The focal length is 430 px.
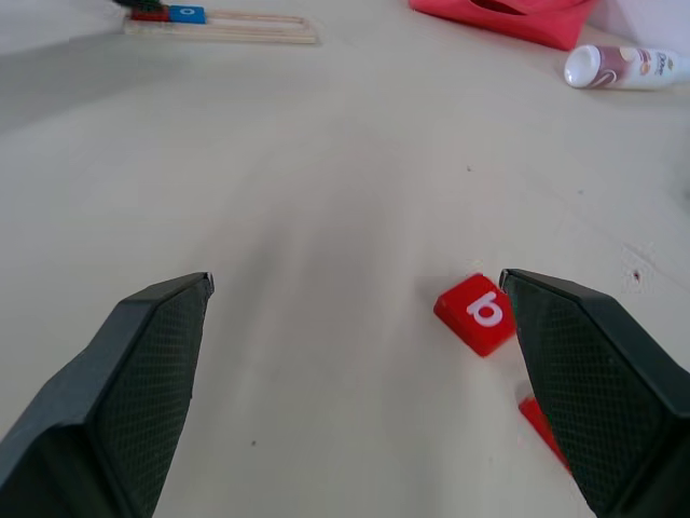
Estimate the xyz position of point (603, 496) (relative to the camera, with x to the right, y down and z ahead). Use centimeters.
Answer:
(4.2, 3.8, 6.7)

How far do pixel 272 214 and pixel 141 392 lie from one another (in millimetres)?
165

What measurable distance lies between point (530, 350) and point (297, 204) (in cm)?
16.3

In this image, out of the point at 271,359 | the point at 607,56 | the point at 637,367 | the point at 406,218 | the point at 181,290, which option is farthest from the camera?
the point at 607,56

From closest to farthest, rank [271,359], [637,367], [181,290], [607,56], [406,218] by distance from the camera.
[637,367] → [181,290] → [271,359] → [406,218] → [607,56]

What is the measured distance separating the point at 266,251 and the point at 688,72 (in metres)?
0.50

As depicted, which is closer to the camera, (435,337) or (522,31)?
(435,337)

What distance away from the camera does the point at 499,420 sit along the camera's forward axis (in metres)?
0.16

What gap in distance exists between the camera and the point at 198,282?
0.10 meters

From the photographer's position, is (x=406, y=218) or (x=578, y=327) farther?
(x=406, y=218)

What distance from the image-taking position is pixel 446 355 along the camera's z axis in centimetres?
17.6

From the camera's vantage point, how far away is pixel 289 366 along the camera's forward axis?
16.1 cm

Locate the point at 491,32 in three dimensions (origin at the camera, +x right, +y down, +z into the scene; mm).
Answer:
(190, -281, 523)

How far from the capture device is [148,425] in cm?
6.7

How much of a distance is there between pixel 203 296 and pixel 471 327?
11.8cm

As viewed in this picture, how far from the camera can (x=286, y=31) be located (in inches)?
16.39

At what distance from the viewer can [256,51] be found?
379 mm

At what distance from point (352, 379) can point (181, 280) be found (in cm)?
8.8

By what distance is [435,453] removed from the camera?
14.5 cm

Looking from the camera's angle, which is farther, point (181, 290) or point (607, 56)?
point (607, 56)

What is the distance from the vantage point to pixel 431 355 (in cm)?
17.5

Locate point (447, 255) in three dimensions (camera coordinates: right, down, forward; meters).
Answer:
(0.056, -0.002, 0.218)
